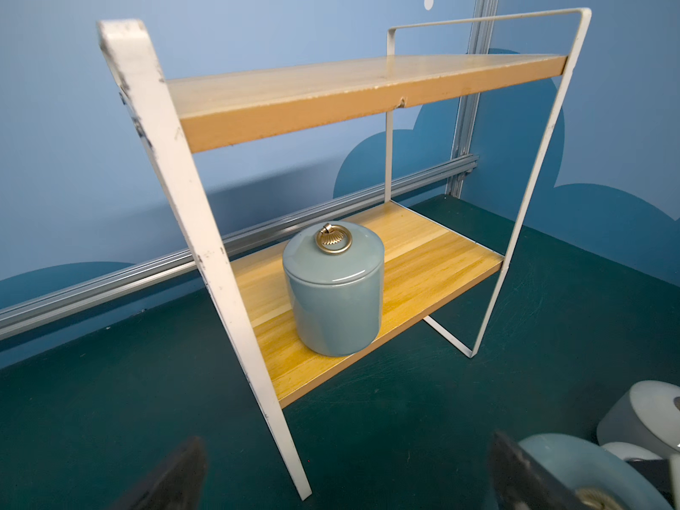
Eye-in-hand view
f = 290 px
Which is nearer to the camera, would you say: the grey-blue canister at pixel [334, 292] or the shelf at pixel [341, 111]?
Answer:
the shelf
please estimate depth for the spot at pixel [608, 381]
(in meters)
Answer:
approx. 0.352 m
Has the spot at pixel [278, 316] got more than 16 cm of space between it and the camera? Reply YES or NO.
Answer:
YES
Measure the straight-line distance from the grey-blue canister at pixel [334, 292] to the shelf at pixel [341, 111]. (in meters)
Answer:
approx. 0.096 m
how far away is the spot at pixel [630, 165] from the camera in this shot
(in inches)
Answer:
approx. 21.2 in
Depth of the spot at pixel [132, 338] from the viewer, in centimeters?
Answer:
approx. 46.3 cm
